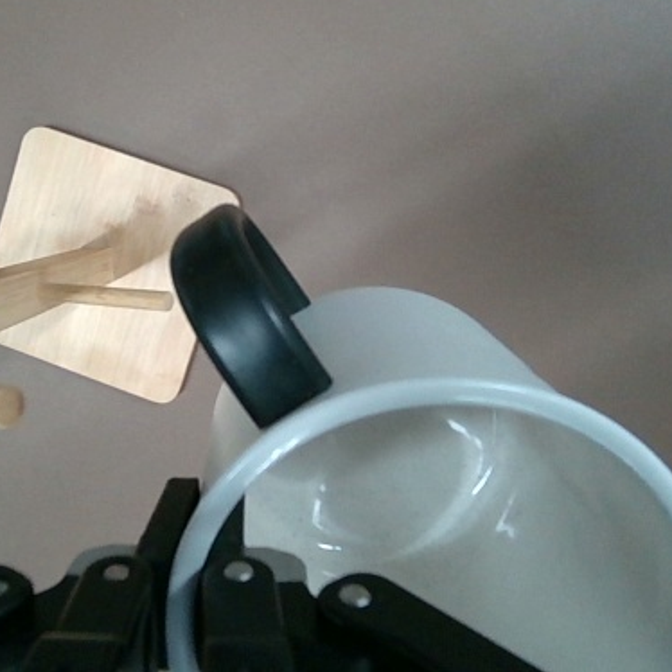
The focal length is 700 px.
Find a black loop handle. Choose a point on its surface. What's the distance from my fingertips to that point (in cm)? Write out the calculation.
Where the fingertips would meet: at (199, 542), depth ≈ 16.4 cm
Black loop handle: at (239, 293), depth ≈ 12.0 cm
Ahead = object depth − fingertip depth = 12.0 − 16.4 = -4.4 cm
Right of the fingertips ≈ 1.0 cm
Down from the fingertips ≈ -6.0 cm
Total distance = √(ahead² + right² + down²) = √((-4.4)² + 1.0² + (-6.0)²) = 7.5 cm
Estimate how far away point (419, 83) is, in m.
0.46
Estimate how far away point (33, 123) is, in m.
0.50
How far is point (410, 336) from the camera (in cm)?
14.2
